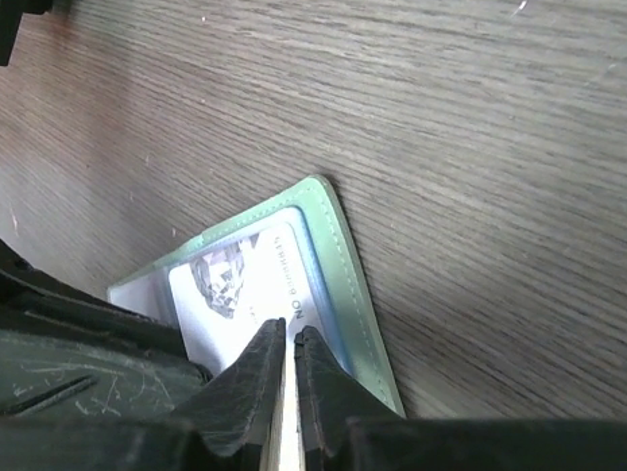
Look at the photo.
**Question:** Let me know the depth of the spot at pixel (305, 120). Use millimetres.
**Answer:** The depth is 150 mm.

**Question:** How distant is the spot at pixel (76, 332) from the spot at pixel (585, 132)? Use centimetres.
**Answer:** roughly 15 cm

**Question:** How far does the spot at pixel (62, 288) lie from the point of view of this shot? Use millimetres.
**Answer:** Depth: 183 mm.

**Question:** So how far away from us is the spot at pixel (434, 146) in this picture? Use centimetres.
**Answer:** Its depth is about 12 cm.

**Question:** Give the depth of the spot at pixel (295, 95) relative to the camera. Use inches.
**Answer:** Close to 6 in.

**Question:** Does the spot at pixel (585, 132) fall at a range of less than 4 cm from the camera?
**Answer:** No.

